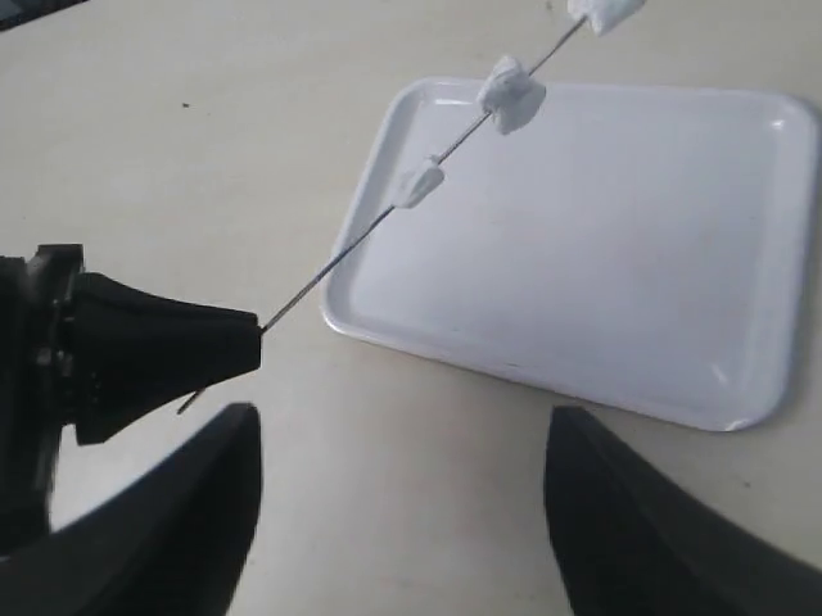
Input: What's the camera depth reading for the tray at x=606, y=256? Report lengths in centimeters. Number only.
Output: 35.8
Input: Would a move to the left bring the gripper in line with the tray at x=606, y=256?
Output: no
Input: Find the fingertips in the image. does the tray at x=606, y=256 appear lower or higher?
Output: higher
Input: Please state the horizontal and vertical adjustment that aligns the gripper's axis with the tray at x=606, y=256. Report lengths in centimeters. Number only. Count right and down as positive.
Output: 11.5, 3.9
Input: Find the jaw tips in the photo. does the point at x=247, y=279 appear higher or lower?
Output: higher
